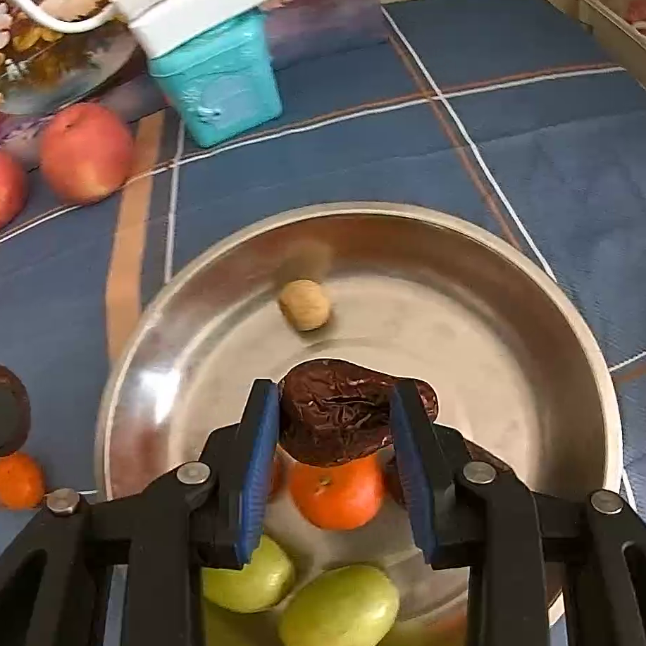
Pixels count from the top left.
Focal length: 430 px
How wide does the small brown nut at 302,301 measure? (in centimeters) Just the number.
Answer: 2.2
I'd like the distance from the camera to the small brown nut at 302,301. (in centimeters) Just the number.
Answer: 20.6
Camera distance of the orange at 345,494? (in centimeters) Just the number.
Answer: 14.9
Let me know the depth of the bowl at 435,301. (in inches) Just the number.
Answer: 8.3
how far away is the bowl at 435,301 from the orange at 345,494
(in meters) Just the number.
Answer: 0.104
